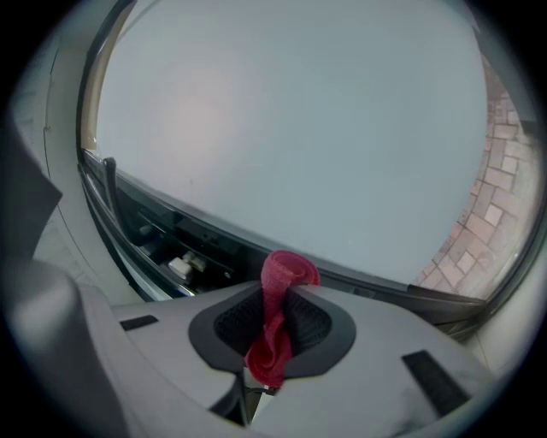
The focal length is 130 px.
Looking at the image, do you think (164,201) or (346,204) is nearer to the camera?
(346,204)

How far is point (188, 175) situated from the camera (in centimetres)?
16.0

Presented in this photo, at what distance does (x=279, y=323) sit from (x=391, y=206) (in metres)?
0.160

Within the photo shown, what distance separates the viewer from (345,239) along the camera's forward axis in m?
0.137

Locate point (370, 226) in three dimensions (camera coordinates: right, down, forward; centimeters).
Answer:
(10.5, 1.1, 12.4)

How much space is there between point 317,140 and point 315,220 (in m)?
0.082

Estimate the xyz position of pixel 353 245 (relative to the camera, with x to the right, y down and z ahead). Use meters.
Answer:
(0.091, 0.034, 0.137)

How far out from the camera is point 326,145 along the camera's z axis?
0.110 meters

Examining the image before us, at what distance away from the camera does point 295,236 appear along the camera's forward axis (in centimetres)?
15.1

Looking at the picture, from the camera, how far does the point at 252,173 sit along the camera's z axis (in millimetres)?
137

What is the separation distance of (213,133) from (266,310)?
0.194 meters

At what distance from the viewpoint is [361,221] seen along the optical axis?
0.411ft

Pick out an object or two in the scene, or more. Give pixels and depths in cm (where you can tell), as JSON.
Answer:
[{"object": "red cloth", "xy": [275, 334], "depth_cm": 9.0}, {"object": "glass", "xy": [299, 111]}]

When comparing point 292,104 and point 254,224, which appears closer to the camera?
point 292,104

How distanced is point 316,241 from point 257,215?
0.077 meters

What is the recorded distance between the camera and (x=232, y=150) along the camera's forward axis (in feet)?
0.439

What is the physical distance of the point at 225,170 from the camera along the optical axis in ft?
0.473
